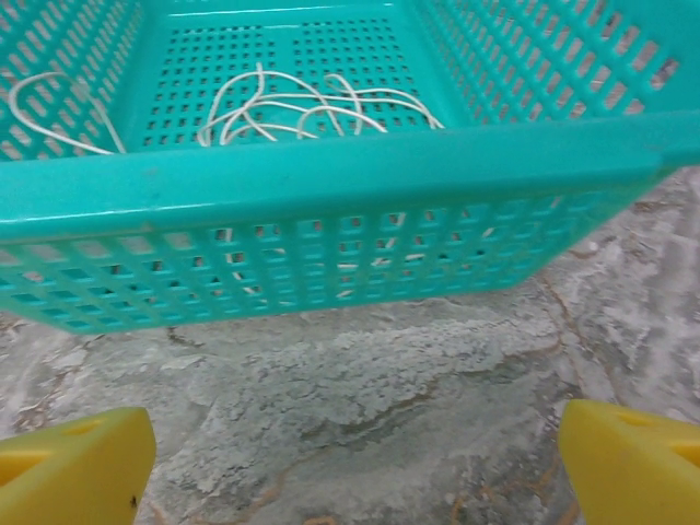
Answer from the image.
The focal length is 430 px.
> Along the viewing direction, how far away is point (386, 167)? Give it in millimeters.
74
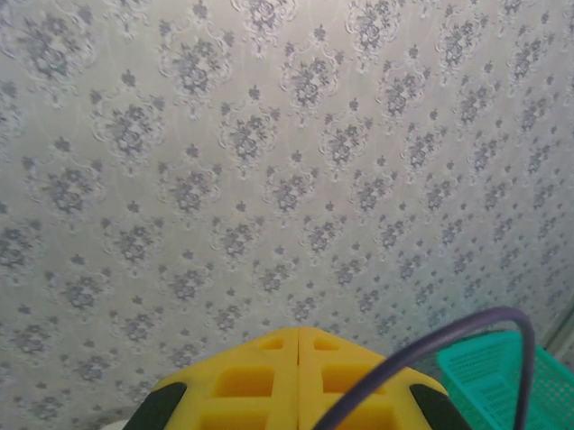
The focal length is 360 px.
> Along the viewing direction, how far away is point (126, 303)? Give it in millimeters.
432
